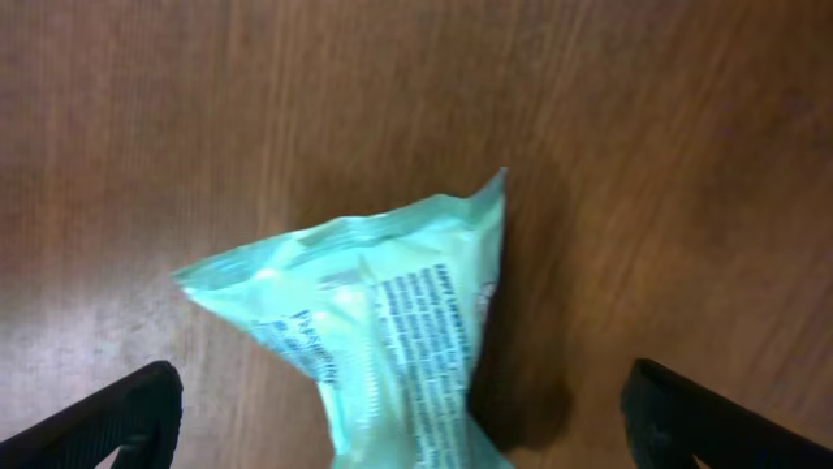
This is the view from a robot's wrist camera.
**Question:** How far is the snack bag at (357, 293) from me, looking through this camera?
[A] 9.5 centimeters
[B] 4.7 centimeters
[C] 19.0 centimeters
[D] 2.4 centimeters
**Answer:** A

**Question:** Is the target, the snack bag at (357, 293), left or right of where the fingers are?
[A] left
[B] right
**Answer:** A

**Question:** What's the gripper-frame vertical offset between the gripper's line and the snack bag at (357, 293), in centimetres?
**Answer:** Up by 1.9 centimeters.

